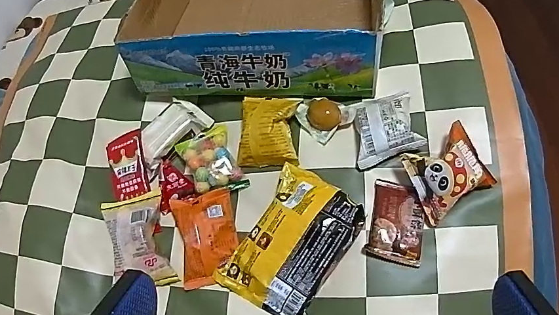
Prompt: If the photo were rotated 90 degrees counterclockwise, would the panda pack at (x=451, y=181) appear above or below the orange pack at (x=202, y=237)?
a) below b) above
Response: b

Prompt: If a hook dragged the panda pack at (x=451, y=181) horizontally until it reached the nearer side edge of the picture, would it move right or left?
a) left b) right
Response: b

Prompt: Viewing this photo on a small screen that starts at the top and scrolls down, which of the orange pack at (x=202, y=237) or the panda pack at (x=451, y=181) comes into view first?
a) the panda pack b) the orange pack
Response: a

